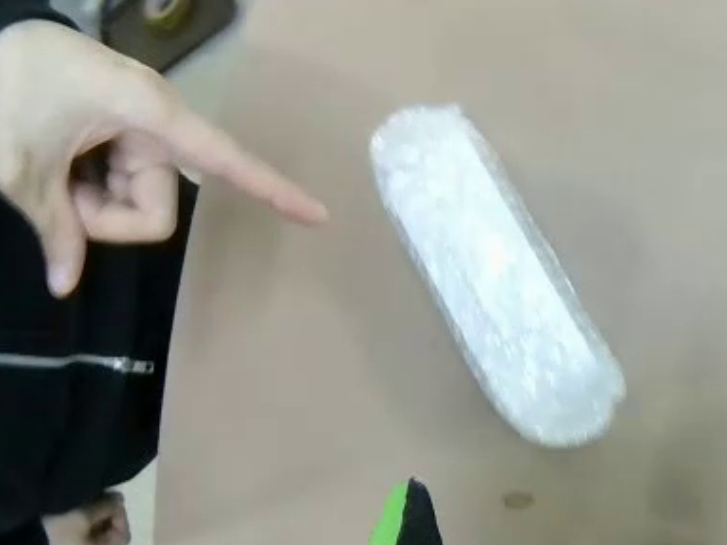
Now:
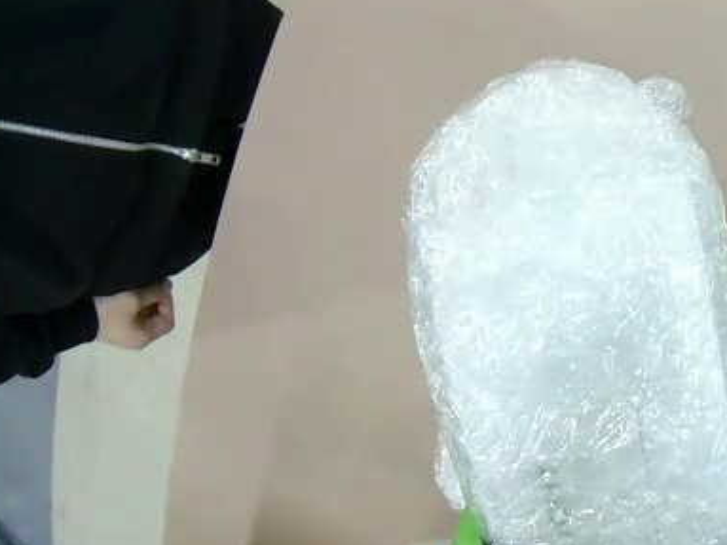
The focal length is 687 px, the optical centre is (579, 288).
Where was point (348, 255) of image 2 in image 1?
[303, 459]
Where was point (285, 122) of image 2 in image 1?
[213, 319]
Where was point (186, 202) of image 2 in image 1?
[124, 412]
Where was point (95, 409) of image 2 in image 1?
out of view
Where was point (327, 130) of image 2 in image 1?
[259, 323]
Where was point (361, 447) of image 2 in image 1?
out of view
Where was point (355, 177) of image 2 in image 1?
[297, 372]
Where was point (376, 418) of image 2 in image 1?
out of view
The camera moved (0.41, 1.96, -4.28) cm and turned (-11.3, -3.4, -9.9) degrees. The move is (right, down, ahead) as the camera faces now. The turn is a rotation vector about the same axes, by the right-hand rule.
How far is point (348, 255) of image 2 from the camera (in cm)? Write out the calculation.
Same point in image 1: (303, 459)
Lens distortion: too large to triangulate
Depth ≈ 44.4 cm
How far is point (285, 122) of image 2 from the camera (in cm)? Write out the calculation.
Same point in image 1: (213, 319)
Lens distortion: too large to triangulate
Depth ≈ 44.0 cm
